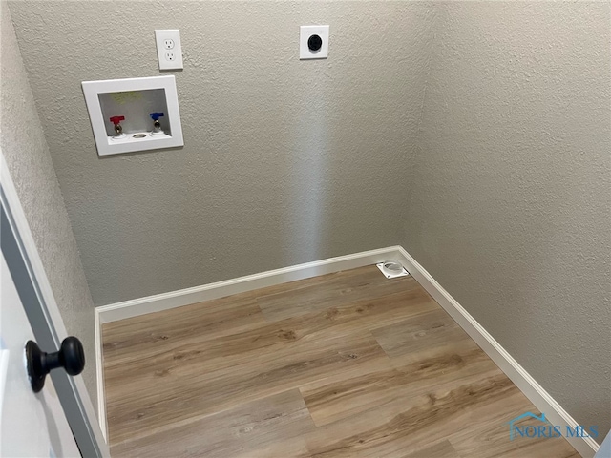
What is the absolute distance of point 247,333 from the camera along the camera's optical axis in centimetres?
179

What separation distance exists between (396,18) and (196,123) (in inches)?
32.4

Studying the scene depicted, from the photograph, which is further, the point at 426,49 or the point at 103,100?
the point at 426,49

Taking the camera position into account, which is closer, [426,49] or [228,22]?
[228,22]

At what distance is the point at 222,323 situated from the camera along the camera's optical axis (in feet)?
5.99

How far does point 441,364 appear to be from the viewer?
66.7 inches

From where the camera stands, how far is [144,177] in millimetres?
1552

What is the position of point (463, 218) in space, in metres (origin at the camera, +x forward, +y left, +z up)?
(1.72, -0.62, 0.04)

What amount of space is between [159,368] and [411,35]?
5.14ft

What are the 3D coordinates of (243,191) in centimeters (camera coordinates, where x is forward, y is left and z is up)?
(172, 24, 15)

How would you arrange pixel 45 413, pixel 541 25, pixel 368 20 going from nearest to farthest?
pixel 45 413 → pixel 541 25 → pixel 368 20

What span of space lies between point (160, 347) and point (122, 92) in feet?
3.14

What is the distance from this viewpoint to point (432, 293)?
201 cm

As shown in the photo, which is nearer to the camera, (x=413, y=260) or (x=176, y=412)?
(x=176, y=412)

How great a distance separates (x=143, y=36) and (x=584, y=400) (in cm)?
175

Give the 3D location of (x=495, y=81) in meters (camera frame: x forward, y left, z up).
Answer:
(1.46, -0.63, 0.49)

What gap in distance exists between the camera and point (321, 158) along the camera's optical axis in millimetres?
1771

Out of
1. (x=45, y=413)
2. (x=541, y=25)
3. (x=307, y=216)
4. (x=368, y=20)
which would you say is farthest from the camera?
(x=307, y=216)

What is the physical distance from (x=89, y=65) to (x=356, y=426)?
142 cm

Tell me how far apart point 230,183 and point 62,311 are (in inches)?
31.0

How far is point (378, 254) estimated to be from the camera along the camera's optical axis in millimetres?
2182

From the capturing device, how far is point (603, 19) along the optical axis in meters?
1.11

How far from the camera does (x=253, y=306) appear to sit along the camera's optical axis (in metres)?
1.92
